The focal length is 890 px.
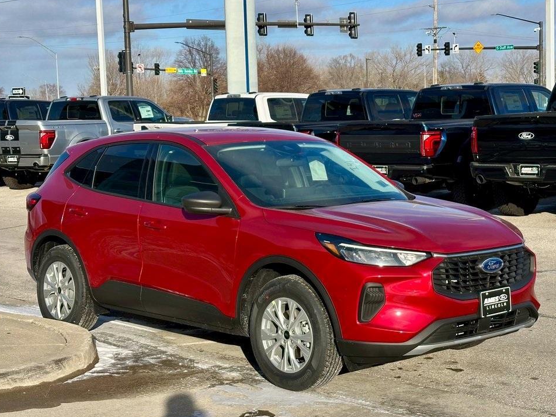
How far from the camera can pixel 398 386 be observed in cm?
583

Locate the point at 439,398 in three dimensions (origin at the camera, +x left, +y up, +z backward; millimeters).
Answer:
(-1004, -1178, -5520)

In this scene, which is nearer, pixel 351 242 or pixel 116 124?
pixel 351 242

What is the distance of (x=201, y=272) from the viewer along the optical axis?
246 inches

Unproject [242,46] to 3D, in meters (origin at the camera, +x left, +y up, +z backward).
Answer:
(1.09, 4.94, -27.06)

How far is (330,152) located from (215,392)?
7.52ft

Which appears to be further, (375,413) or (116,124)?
(116,124)

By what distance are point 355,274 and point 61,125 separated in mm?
16006

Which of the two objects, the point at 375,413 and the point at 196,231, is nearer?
the point at 375,413

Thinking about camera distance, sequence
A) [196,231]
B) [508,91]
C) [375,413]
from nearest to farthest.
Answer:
[375,413] < [196,231] < [508,91]

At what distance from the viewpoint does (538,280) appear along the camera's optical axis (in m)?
9.46

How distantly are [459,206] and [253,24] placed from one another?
70.9 feet

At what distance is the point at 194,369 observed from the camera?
6.29 m

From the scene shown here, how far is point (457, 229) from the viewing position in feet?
18.6

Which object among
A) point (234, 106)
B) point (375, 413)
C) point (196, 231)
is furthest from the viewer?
point (234, 106)

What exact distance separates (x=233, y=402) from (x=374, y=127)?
9683 millimetres

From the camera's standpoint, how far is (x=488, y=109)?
51.5 feet

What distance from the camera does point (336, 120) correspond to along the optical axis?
58.6 feet

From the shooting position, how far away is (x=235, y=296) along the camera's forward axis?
6.04m

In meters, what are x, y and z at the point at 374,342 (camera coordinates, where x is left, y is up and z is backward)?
(-0.58, -0.81, -5.34)

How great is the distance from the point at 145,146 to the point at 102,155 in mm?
610

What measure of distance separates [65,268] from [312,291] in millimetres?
2753

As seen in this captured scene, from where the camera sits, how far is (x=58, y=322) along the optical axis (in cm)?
705
